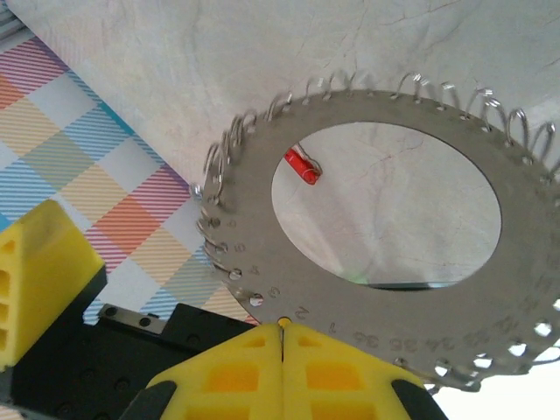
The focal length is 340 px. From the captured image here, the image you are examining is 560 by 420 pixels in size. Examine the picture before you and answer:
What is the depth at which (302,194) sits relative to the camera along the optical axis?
411mm

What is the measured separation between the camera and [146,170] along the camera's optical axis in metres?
0.706

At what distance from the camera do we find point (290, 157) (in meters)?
0.363

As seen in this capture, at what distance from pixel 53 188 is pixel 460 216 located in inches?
26.26

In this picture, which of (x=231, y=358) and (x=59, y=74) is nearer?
(x=231, y=358)

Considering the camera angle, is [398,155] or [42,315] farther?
[398,155]

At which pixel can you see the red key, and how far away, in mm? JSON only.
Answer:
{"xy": [300, 164], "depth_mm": 358}

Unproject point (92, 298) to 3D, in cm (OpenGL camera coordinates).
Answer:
(-9.2, -4.4, -17.2)

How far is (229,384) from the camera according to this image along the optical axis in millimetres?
72

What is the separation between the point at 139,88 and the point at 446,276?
0.458 meters

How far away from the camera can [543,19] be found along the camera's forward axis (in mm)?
160

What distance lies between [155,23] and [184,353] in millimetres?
329

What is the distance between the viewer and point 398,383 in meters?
0.061

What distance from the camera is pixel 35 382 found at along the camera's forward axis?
144 mm

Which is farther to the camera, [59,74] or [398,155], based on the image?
[59,74]

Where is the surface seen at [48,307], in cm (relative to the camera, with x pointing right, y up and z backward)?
(-9.3, -3.9, -13.9)

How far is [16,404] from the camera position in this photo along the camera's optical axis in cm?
13.7

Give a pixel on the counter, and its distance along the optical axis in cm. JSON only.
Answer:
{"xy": [175, 52], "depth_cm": 36.6}

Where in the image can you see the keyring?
(385, 107)

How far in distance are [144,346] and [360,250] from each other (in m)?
0.302
